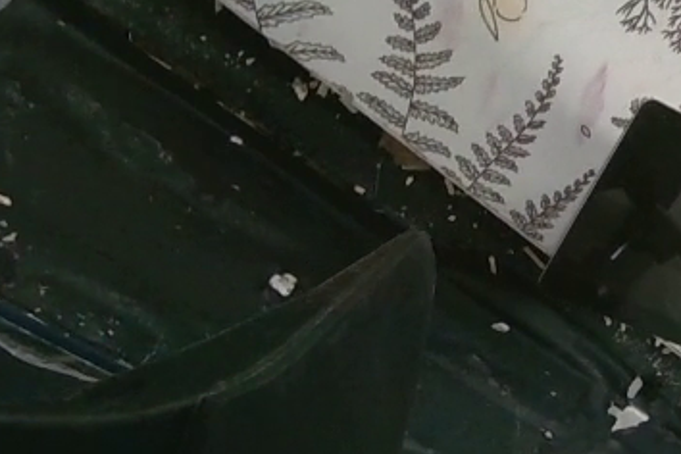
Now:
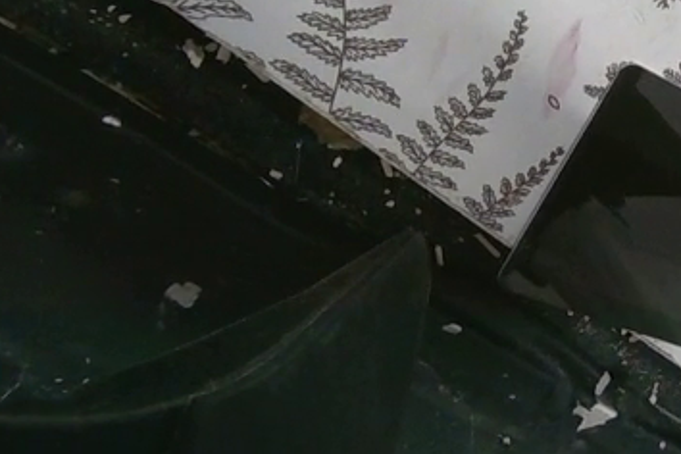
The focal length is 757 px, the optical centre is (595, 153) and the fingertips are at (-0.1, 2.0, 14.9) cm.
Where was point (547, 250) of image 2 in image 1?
[582, 260]
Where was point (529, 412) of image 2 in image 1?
[568, 409]
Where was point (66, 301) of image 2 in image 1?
[194, 284]
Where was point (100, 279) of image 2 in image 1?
[221, 268]
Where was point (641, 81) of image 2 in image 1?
[660, 114]
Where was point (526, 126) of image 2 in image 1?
[562, 150]
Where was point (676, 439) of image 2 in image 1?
out of view
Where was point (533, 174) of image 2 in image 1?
[569, 192]
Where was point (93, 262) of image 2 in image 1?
[216, 253]
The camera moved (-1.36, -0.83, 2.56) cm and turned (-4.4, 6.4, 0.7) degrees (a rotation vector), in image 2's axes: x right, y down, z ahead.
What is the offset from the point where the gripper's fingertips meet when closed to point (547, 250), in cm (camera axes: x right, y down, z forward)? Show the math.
Match in image 1: (582, 260)
Lens distortion: small
Corrected for the turn = (582, 260) rotated by (4.4, -6.4, -0.7) degrees = (498, 202)
Parallax in x = 498 − 547 = -49 px
Pixels from centre = 498 − 595 = -97 px
Depth = (focal length × move right − pixels from centre × move ahead) / parallax = (757 × (-1.36) − (-97) × 2.56) / (-49) = (-1029.52 − (-248.32)) / (-49) = -781.2 / (-49) = 15.9 cm
Right of the camera = (x − centre x) × depth / focal length = (547 − 595) × 15.9 / 757 = -1.0 cm
Down from the camera = (y − centre y) × depth / focal length = (250 − 153) × 15.9 / 757 = 2.0 cm
From the fingertips = (right, down, depth) − fingertips = (-1.0, 2.0, 15.9) − (-0.1, 2.0, 14.9) = (-0.9, 0.0, 1.0) cm
Between the fingers? maybe
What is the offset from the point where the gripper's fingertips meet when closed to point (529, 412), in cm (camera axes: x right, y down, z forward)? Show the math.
Match in image 1: (568, 409)
Lens distortion: small
Corrected for the turn = (568, 409) rotated by (4.4, -6.4, -0.7) degrees = (487, 349)
Parallax in y = 349 − 412 = -63 px
Pixels from centre = 349 − 153 = 196 px
Depth = (focal length × move down − pixels from centre × move ahead) / parallax = (757 × (-0.83) − 196 × 2.56) / (-63) = (-628.31 − 501.76) / (-63) = -1130.07 / (-63) = 17.9 cm
Right of the camera = (x − centre x) × depth / focal length = (529 − 595) × 17.9 / 757 = -1.6 cm
Down from the camera = (y − centre y) × depth / focal length = (412 − 153) × 17.9 / 757 = 6.1 cm
From the fingertips = (right, down, depth) − fingertips = (-1.6, 6.1, 17.9) − (-0.1, 2.0, 14.9) = (-1.5, 4.1, 3.0) cm
Between the fingers? no
